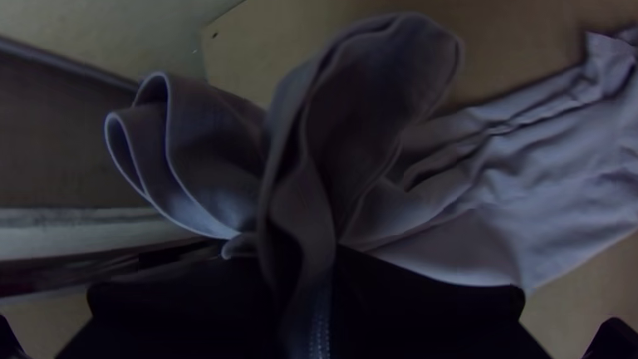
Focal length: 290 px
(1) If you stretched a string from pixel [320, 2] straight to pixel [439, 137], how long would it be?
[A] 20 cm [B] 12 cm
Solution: A
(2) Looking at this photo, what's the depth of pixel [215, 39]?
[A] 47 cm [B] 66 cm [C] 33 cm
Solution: C
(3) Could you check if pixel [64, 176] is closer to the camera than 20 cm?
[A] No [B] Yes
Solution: A
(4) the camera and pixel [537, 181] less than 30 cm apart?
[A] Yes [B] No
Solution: A
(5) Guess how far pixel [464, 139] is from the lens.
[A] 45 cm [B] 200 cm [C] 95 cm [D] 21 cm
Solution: D
